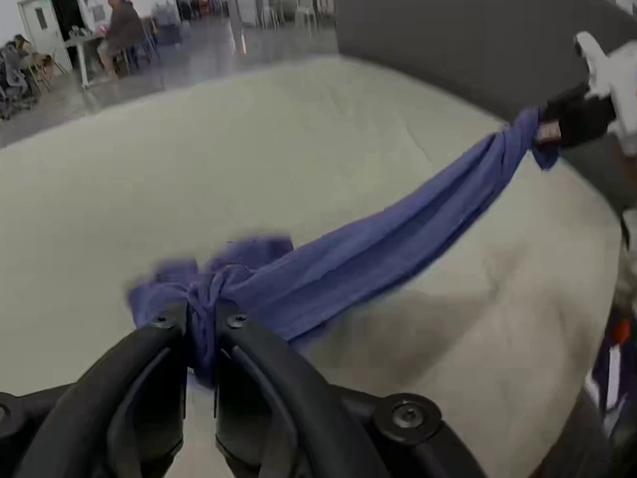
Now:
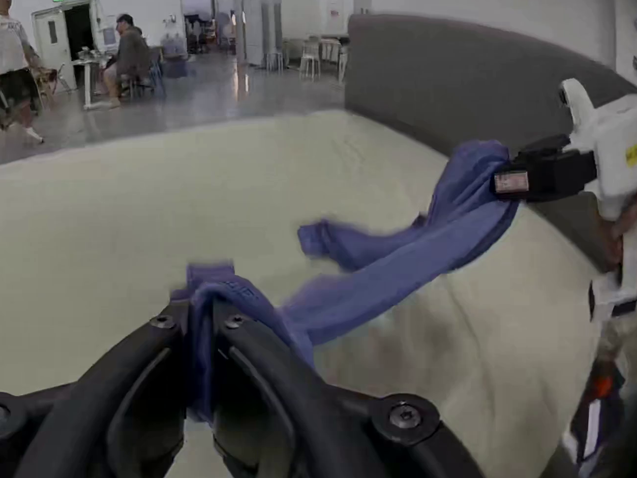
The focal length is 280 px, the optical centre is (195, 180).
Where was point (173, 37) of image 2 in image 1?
[164, 6]
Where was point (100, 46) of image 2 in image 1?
[90, 24]
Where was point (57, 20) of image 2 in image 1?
[44, 6]
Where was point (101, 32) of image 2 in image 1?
[90, 11]
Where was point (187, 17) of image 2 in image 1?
out of view
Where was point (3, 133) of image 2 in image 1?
[5, 124]
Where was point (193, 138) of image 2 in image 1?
[188, 97]
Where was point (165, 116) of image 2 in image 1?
[164, 84]
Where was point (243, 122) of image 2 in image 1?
[237, 77]
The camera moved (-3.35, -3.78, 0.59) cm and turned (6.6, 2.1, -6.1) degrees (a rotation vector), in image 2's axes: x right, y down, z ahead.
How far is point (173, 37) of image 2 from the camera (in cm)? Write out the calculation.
In image 1: (164, 6)
Lens distortion: too large to triangulate
Depth by eye ≈ 594.3 cm
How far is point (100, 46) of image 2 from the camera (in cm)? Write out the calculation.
In image 1: (90, 24)
Lens distortion: too large to triangulate
Depth by eye ≈ 581.1 cm
